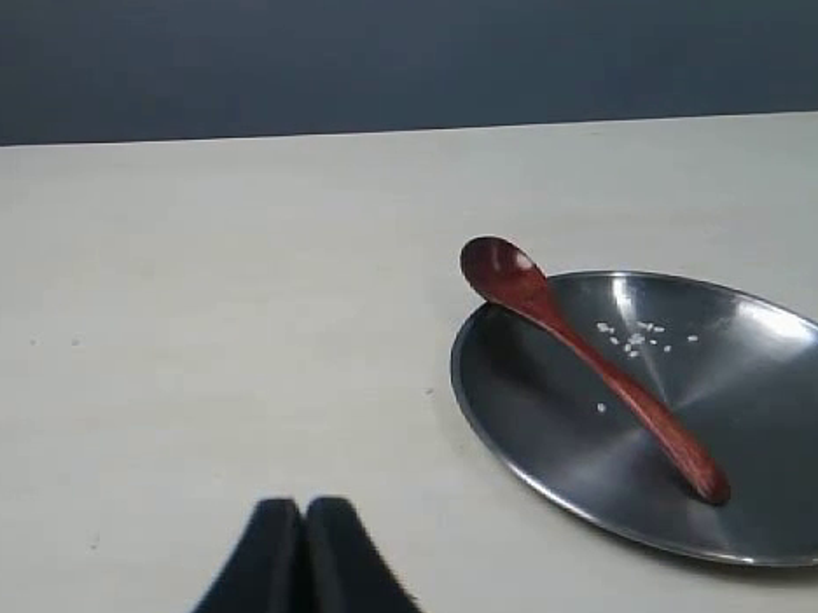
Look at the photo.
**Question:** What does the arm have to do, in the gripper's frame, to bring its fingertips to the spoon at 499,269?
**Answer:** Right 10.5 cm, down 5.3 cm and forward 32.8 cm.

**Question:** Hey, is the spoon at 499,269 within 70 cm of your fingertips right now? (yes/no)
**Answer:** Yes.

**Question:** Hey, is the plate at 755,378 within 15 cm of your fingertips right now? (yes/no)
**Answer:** No.

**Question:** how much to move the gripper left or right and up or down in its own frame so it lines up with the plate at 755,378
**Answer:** Right 21.6 cm and down 9.0 cm.

